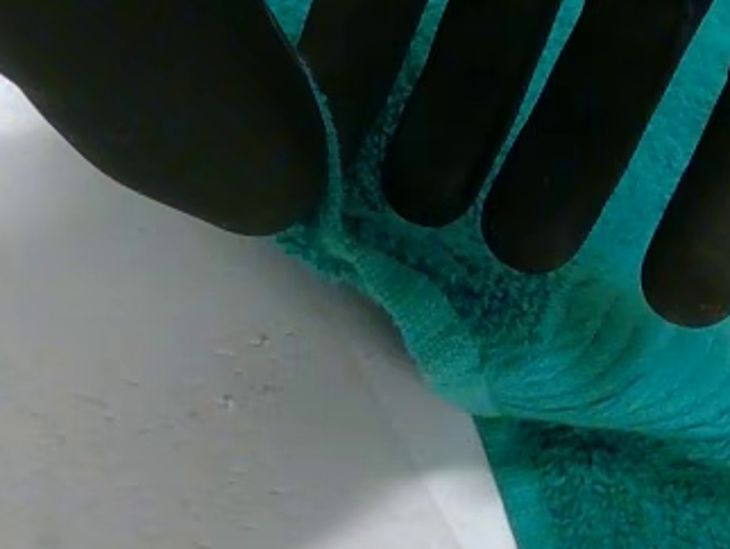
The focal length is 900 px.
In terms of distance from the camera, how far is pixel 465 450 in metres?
0.154

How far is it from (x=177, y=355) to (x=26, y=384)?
0.022m

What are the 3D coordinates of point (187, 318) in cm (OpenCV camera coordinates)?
(-2.7, 0.7, 14.0)

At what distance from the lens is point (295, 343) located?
0.148m

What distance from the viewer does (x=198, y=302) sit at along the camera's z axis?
14.3 cm

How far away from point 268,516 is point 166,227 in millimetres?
49

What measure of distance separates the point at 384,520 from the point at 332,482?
0.034 ft

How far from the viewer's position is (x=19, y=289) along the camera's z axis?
129 mm

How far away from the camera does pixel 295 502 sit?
13.3 centimetres

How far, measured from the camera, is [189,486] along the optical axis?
126mm

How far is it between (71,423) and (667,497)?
11.4cm

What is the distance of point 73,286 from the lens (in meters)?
0.133

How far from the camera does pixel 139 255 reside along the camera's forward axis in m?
0.142

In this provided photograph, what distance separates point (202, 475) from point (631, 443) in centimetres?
9.1

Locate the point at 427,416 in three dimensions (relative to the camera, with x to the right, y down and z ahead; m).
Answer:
(0.011, 0.024, 0.153)

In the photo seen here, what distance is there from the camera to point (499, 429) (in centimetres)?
16.3

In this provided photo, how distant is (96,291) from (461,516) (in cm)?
6.8

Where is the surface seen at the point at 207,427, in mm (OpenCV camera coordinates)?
(-23, 22, 132)
